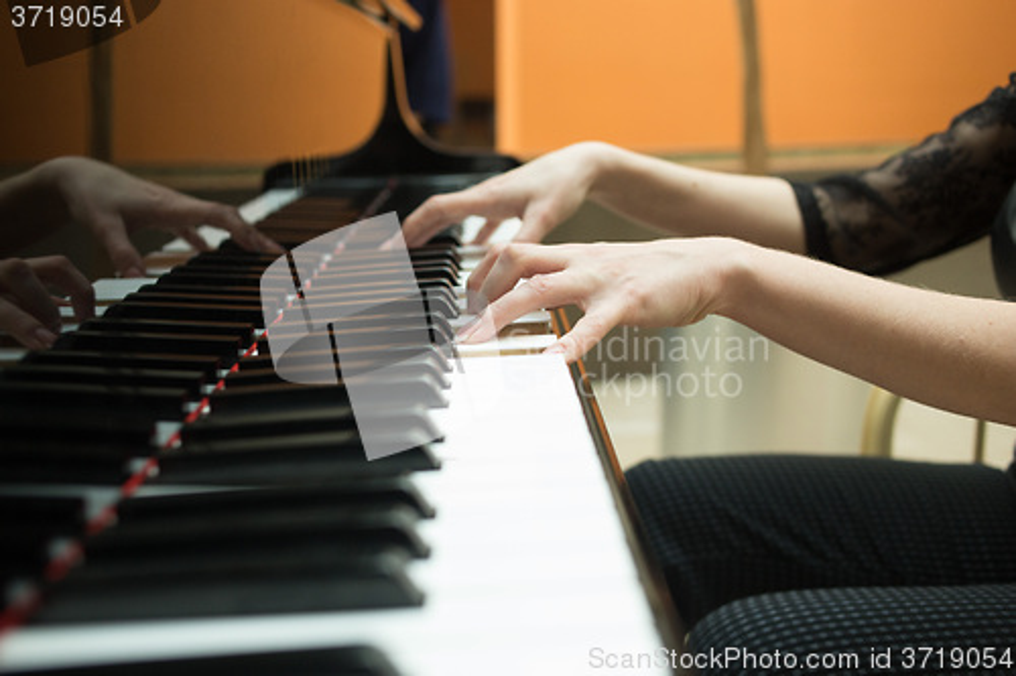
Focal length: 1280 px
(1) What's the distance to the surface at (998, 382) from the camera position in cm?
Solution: 42.9 cm
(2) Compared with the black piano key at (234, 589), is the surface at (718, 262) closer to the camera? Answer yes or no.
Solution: no
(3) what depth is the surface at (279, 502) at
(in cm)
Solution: 34.6 cm
